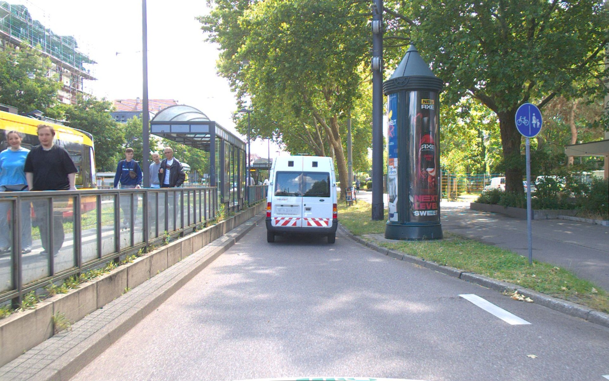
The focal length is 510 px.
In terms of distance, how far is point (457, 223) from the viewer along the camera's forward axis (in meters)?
18.6

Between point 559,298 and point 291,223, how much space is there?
7.45m

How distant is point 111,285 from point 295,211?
24.3ft

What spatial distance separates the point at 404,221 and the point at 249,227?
20.0 feet

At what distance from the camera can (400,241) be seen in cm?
1408

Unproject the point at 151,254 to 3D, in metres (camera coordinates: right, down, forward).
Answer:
(-2.46, 0.99, 7.99)

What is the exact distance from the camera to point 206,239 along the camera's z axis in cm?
1190

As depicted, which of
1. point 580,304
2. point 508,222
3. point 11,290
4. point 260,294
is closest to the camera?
point 11,290

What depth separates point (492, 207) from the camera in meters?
22.9

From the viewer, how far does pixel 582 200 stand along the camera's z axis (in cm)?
1852

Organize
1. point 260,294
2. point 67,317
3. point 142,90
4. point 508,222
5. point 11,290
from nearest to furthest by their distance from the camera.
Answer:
point 11,290 < point 67,317 < point 260,294 < point 142,90 < point 508,222

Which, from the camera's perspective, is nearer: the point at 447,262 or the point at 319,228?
the point at 447,262

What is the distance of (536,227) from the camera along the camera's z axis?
15996 millimetres

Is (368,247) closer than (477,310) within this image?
No

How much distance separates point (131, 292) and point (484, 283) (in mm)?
5228

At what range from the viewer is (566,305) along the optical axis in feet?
21.0

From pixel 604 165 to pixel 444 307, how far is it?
23.8 meters

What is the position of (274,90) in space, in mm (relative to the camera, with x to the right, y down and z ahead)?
(-1761, -4663, 25760)

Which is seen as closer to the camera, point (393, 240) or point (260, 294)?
point (260, 294)

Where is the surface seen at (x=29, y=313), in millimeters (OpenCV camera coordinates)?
(-2355, 1007, 4308)

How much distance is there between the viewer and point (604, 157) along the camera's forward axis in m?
26.2

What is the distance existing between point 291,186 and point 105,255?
966cm

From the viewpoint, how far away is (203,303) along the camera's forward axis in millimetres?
6777
